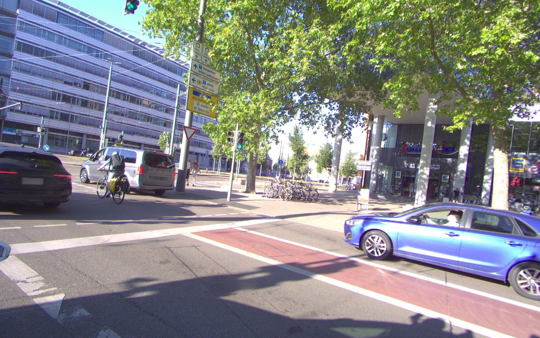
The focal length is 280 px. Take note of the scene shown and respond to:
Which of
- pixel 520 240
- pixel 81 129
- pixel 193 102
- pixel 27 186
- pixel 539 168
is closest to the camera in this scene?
pixel 520 240

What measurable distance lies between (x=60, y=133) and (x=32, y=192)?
58480 millimetres

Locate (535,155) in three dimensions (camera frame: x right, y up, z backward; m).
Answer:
(29.03, 2.27, -30.53)

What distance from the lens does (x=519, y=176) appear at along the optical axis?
102 feet

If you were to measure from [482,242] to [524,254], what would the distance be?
0.60 metres

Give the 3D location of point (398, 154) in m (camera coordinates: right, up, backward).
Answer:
(17.41, 2.91, -38.06)

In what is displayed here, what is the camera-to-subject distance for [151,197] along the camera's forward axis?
11654 mm

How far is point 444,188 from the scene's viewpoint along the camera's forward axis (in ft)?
100

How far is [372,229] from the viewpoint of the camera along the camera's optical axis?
626cm

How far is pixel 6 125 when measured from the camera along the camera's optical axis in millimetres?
47369

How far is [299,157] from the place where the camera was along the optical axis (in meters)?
37.7

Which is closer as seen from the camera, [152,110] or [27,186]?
[27,186]

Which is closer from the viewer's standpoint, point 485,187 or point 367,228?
point 367,228

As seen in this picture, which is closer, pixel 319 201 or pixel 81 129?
pixel 319 201

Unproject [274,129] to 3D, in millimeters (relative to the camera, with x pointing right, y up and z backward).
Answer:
(222, 2620, -16137)

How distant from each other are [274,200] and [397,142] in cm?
2952

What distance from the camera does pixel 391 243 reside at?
19.8 feet

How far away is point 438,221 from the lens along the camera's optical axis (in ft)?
22.9

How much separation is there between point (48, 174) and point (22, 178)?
450 millimetres

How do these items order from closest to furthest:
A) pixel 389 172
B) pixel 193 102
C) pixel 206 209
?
pixel 206 209 < pixel 193 102 < pixel 389 172

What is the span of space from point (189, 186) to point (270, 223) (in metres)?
10.7

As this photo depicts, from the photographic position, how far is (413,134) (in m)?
39.3

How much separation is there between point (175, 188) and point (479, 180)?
35418 mm
